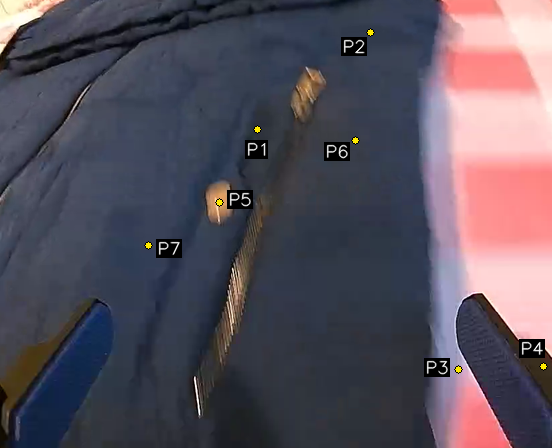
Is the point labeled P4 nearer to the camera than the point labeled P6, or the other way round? The point labeled P4
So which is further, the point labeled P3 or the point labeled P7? The point labeled P7
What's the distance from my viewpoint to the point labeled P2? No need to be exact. 10 in
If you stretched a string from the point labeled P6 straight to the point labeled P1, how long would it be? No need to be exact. 2 in
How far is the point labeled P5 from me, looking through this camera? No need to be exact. 7 in
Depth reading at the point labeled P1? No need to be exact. 8 in
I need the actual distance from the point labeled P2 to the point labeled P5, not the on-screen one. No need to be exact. 6 in
